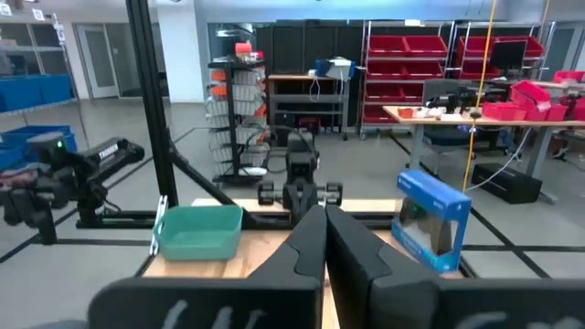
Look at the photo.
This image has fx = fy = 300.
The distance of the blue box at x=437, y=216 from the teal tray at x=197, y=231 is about 2 ft.
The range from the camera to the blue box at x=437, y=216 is 2 ft.
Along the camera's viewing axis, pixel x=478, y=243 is 6 ft out.
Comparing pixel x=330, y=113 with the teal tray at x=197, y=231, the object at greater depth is pixel x=330, y=113.
